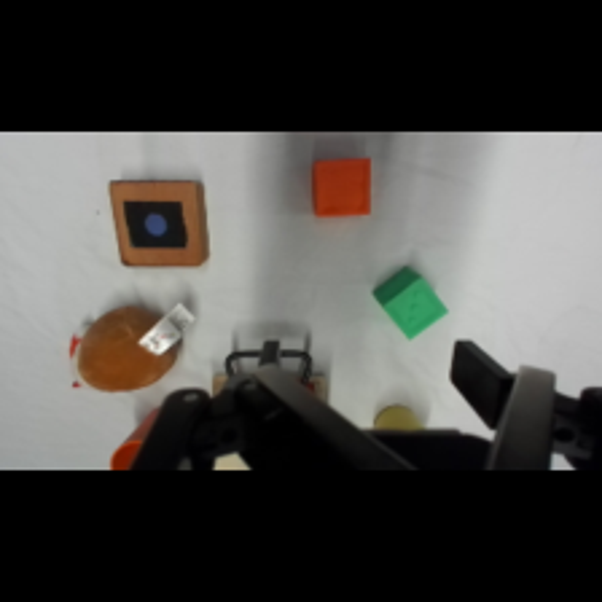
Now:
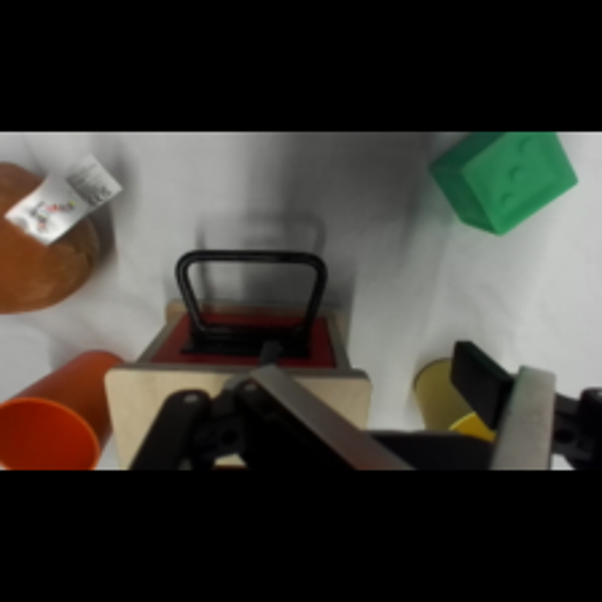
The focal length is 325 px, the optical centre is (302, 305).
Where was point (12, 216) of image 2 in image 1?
[141, 342]
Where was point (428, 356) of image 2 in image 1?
[382, 403]
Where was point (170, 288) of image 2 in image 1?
[216, 367]
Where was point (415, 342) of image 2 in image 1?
[373, 395]
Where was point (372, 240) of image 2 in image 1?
[341, 334]
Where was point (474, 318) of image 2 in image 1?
[410, 379]
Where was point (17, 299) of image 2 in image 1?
[138, 384]
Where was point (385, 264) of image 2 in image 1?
[350, 348]
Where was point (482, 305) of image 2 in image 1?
[414, 370]
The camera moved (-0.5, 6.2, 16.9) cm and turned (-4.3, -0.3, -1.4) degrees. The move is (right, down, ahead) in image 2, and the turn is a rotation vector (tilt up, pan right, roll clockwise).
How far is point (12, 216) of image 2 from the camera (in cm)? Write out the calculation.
Match in image 1: (141, 342)
Lens distortion: small
Without the rotation = (141, 342) rotated by (4.3, 0.3, 1.4) degrees = (143, 314)
Disparity in x = 143 − 12 = 131 px
Pixels from centre = 143 − 302 = -159 px
Depth = (focal length × move right − pixels from centre × move ahead) ÷ disparity = (325 × (-0.5) − (-159) × 16.9) ÷ 131 = (-162.5 − (-2687.1)) ÷ 131 = 2524.6 ÷ 131 = 19.3 cm
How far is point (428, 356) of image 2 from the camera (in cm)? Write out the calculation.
Match in image 1: (382, 403)
Lens distortion: small
Without the rotation = (382, 403) rotated by (4.3, 0.3, 1.4) degrees = (380, 379)
Disparity in x = 380 − 428 = -48 px
Pixels from centre = 380 − 302 = 78 px
Depth = (focal length × move right − pixels from centre × move ahead) ÷ disparity = (325 × (-0.5) − 78 × 16.9) ÷ (-48) = (-162.5 − 1318.2) ÷ (-48) = -1480.7 ÷ (-48) = 30.8 cm
